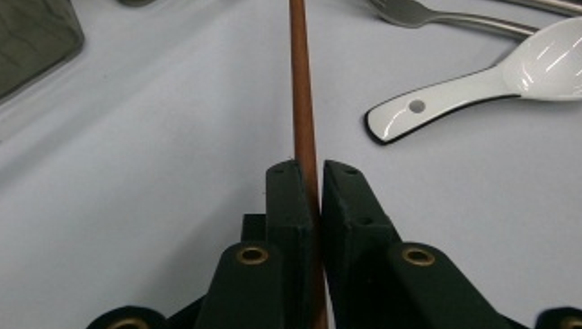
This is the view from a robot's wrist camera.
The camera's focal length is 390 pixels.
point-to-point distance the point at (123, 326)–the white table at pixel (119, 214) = 7.9 centimeters
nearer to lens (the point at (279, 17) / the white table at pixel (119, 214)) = the white table at pixel (119, 214)
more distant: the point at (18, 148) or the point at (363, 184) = the point at (18, 148)
